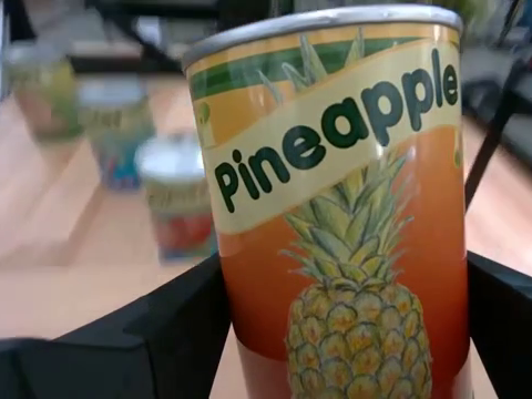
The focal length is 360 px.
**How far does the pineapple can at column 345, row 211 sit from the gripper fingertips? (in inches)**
about 1.6 in

